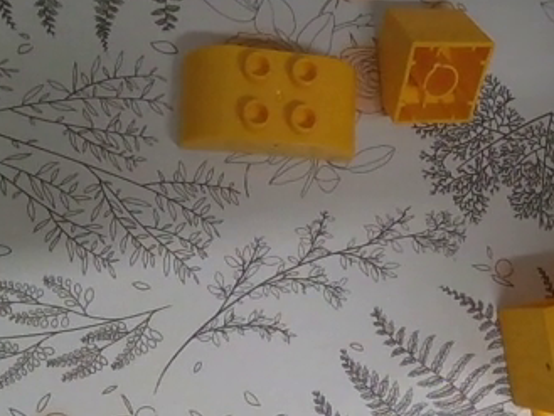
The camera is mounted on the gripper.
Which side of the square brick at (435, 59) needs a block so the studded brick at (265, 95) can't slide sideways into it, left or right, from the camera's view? left
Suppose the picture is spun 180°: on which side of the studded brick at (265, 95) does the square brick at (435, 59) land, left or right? left
